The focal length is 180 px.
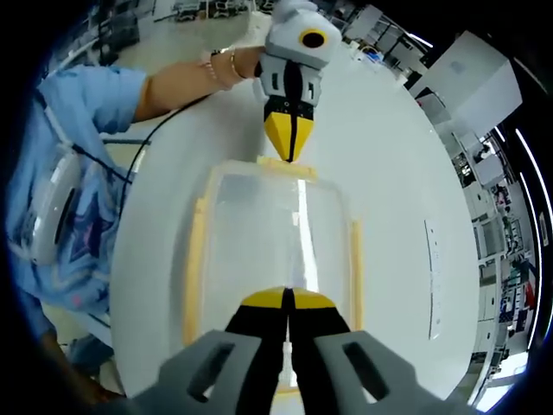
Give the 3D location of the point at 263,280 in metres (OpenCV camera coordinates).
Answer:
(-0.027, 0.081, 0.196)

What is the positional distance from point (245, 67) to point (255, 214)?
203mm

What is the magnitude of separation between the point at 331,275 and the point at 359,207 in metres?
0.126

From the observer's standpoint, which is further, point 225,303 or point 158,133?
point 158,133

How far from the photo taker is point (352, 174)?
1.010 ft

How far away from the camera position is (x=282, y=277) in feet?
0.671

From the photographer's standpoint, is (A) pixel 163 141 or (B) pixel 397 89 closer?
(A) pixel 163 141

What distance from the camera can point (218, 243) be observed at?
0.194 m

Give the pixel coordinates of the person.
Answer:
(77,200)

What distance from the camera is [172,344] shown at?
129mm

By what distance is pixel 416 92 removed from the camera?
2.052m

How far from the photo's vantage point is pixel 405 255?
28.5 cm

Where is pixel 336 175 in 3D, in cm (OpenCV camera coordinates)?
(8.3, -5.7, 29.3)

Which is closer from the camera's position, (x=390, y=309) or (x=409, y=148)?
(x=390, y=309)

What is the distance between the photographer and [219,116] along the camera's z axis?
263mm

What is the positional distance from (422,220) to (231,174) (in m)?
0.418

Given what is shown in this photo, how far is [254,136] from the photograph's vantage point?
0.269 meters

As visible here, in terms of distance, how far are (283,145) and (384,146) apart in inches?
13.90
